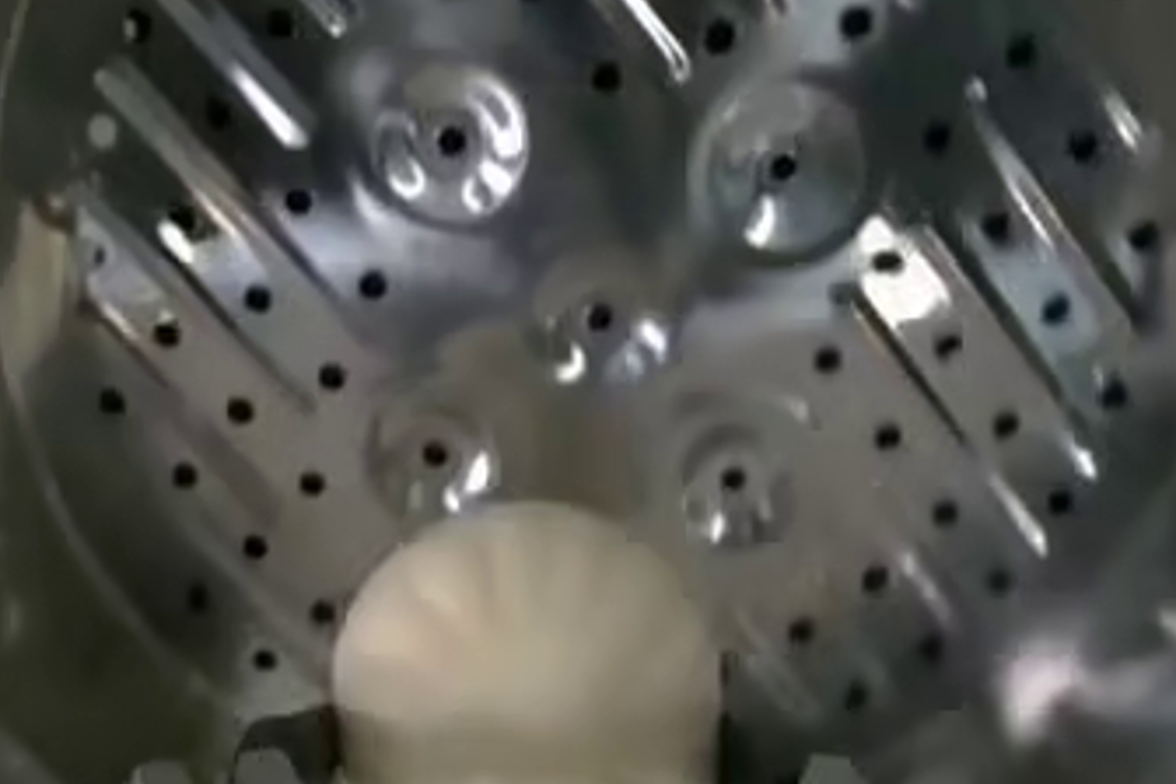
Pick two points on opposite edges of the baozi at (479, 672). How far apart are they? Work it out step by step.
Physical span ≈ 7.8 cm
Endpoints: (334, 672), (719, 672)
Span in pixels = 719 − 334 = 385 px
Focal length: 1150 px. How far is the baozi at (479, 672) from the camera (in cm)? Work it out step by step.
Distance = focal length × physical span ÷ span in pixels = 1150 × 7.8 ÷ 385 = 23.3 cm
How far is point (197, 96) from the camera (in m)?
0.245
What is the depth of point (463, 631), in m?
0.228
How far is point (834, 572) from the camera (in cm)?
27.7
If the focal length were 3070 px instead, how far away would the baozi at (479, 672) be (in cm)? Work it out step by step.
Distance = focal length × physical span ÷ span in pixels = 3070 × 7.8 ÷ 385 = 62.2 cm
